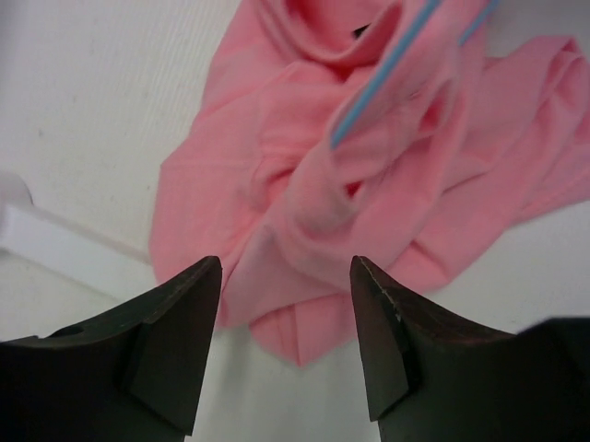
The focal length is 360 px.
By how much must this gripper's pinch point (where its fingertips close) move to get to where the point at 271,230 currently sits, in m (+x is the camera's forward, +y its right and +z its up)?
(0.011, -0.006, 0.014)

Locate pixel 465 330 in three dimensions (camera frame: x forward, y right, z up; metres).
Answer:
(0.073, 0.034, -0.021)

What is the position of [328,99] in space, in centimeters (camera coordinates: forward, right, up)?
(17.6, 1.5, 6.2)

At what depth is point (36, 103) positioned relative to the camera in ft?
0.833

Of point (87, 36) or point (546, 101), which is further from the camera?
point (87, 36)

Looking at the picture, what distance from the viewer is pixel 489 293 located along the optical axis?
0.224m

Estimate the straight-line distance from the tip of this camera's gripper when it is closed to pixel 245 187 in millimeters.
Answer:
47

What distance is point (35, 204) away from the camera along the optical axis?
254 millimetres

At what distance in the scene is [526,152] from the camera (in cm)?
20.4

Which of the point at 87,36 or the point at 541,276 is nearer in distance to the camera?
the point at 541,276

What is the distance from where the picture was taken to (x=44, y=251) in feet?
0.766

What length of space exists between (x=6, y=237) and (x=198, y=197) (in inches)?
5.84

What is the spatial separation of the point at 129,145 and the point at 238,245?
0.413 ft

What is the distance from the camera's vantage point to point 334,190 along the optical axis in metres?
0.138

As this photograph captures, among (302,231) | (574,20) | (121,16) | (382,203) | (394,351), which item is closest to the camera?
(394,351)

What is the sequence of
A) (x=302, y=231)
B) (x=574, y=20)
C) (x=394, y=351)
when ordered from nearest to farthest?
(x=394, y=351) < (x=302, y=231) < (x=574, y=20)

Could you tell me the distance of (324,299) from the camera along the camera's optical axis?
215mm

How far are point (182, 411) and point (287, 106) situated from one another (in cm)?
13.4

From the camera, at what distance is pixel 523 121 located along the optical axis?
0.650 feet

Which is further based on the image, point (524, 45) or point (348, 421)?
point (348, 421)

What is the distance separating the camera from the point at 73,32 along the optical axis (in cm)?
25.1

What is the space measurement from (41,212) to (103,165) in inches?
2.08

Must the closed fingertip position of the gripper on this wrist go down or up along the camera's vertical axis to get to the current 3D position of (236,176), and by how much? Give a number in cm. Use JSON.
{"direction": "up", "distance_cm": 4.1}

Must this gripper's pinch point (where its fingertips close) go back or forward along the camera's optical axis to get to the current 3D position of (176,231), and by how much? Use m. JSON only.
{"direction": "forward", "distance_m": 0.047}

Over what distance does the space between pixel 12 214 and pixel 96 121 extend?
0.270 ft

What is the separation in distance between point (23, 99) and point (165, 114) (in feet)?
0.353

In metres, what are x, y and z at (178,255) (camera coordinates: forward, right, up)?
(0.196, -0.065, -0.016)
